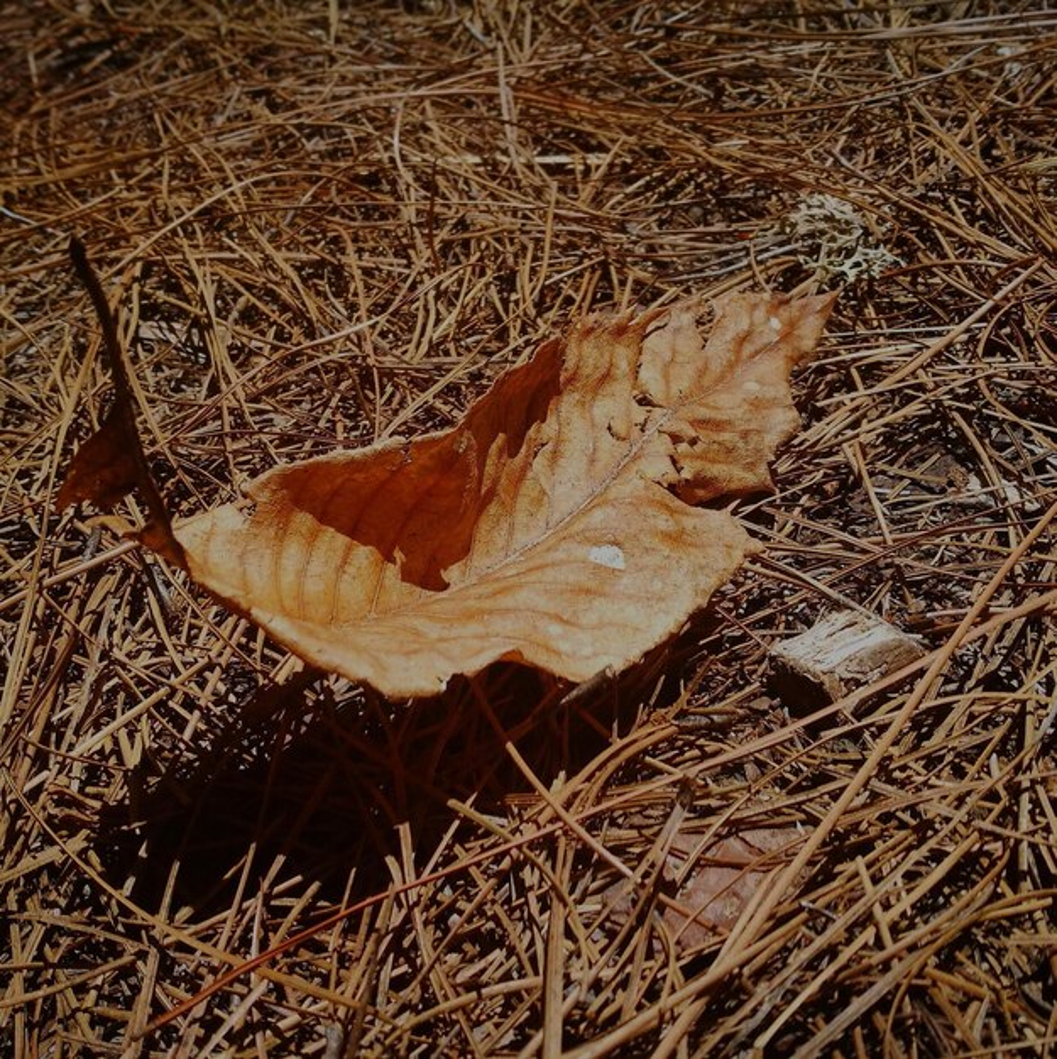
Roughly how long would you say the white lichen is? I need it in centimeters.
2.7cm.
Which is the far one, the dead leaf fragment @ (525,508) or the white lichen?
The white lichen.
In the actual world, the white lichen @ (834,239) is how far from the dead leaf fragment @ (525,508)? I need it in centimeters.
11.4cm.
